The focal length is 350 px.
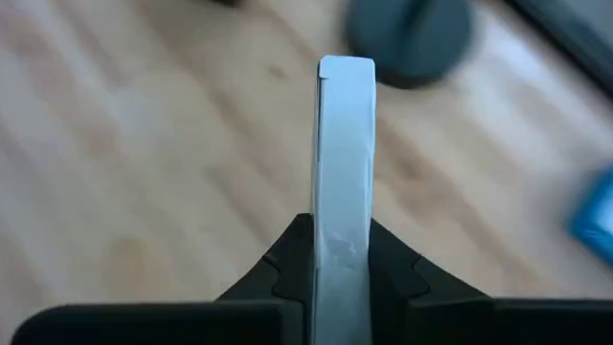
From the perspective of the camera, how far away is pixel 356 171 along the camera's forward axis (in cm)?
8.3

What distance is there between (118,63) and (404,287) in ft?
1.336

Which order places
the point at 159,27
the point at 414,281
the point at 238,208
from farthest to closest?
the point at 159,27, the point at 238,208, the point at 414,281

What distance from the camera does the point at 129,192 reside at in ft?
1.122

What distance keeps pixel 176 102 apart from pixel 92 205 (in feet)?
0.431

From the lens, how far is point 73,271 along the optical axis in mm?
321

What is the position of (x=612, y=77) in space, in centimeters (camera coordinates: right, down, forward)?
(34.4, -10.7, 39.1)

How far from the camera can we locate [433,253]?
1.124 ft

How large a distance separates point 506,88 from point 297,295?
41.8cm

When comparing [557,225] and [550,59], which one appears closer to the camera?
[557,225]

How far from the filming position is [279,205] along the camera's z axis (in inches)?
13.63

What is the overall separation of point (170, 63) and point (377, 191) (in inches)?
10.27

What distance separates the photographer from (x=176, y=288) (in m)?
0.322

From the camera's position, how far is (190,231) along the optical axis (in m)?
0.336

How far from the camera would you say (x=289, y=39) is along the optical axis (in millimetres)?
394

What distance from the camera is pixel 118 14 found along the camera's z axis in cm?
39.1

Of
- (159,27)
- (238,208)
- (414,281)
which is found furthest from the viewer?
(159,27)

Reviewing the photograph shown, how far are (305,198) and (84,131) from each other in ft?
0.782

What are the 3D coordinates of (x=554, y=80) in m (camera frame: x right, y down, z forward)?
(0.284, -0.105, 0.397)

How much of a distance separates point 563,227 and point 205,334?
1.389ft

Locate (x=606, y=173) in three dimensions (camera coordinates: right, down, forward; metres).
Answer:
(0.318, 0.001, 0.369)

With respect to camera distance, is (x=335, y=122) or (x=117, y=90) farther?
(x=117, y=90)
